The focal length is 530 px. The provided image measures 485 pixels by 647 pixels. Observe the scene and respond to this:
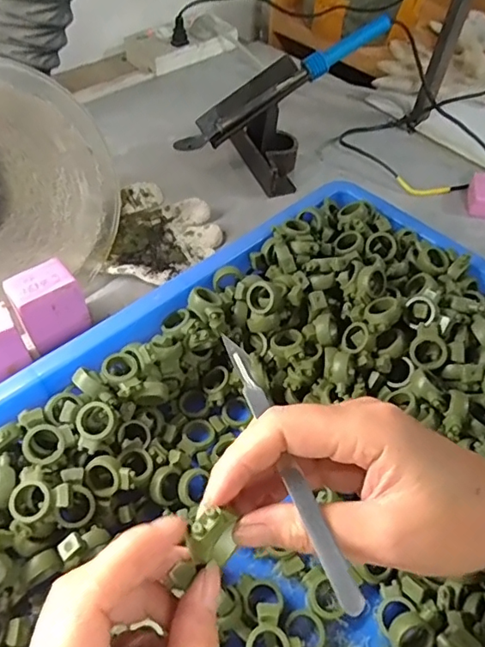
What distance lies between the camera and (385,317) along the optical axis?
0.400m

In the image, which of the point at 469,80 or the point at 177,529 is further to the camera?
the point at 469,80

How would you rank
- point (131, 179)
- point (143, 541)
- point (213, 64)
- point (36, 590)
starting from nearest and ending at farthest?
point (143, 541) < point (36, 590) < point (131, 179) < point (213, 64)

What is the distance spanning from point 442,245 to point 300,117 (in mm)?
382

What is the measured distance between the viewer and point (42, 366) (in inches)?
15.29

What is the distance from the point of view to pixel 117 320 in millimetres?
411

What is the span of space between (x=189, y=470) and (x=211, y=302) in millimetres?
132

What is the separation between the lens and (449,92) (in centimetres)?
75.0

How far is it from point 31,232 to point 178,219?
159 millimetres

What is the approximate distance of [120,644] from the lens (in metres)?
0.223

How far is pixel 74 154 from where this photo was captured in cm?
49.5

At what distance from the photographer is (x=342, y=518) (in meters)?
0.219

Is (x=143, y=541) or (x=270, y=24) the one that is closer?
(x=143, y=541)

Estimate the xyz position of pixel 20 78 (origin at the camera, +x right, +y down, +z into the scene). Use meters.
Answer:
(-0.183, -0.202, 0.431)

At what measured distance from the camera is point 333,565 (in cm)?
20.8

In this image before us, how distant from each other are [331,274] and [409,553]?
261mm

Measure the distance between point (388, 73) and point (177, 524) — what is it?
0.806 m

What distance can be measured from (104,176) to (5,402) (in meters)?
0.237

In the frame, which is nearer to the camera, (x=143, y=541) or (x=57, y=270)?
(x=143, y=541)

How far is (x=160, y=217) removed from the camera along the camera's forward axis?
1.966ft

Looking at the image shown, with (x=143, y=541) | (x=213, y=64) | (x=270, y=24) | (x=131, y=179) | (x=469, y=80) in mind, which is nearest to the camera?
(x=143, y=541)

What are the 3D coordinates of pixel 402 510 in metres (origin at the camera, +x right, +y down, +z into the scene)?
(0.065, 0.076, 0.214)

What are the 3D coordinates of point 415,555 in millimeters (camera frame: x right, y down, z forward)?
(71, 94, 215)
